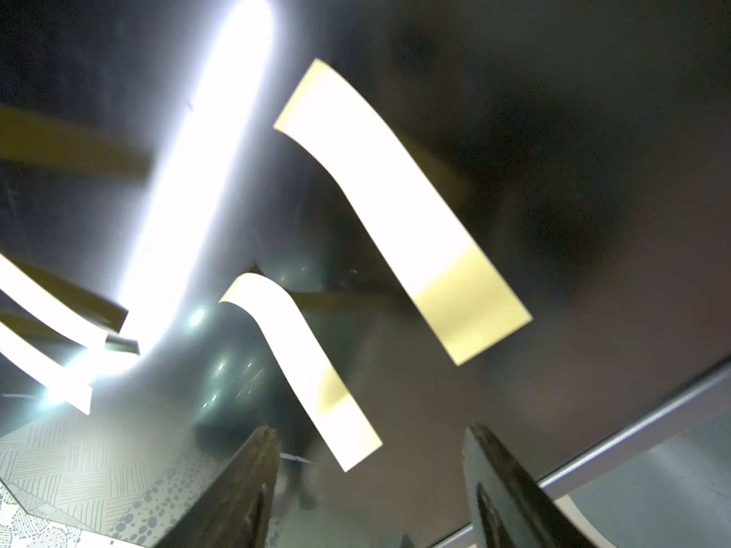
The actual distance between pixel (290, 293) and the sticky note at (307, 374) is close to 3 centimeters.
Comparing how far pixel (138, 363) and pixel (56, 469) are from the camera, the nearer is pixel (138, 363).
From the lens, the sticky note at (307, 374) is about 11 centimeters away.
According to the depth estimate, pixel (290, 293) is 11 centimeters from the camera.
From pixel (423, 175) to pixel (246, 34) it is 5 centimeters.
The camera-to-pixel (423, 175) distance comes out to 8 centimeters.
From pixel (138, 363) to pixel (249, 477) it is 11 centimeters.
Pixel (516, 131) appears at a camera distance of 8 centimeters.
